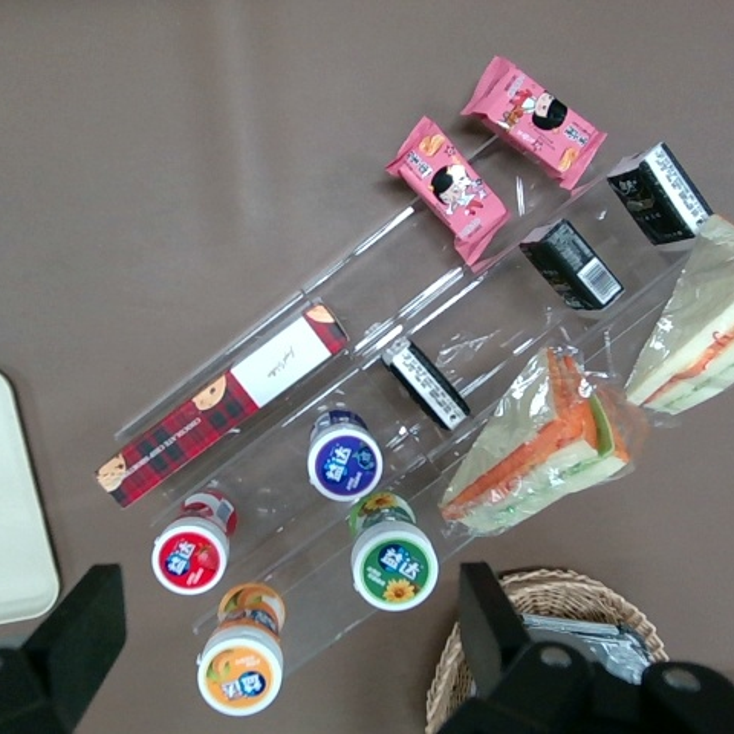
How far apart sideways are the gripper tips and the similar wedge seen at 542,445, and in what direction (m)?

right 0.14 m

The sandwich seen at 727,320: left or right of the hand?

right

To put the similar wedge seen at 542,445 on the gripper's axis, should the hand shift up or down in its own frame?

down

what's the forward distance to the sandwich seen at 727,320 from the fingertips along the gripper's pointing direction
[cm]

about 23 cm

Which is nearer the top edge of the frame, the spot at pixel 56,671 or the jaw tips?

the jaw tips

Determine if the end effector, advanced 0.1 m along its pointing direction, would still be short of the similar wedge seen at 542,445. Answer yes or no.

yes

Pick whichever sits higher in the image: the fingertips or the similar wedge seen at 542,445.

the similar wedge seen at 542,445

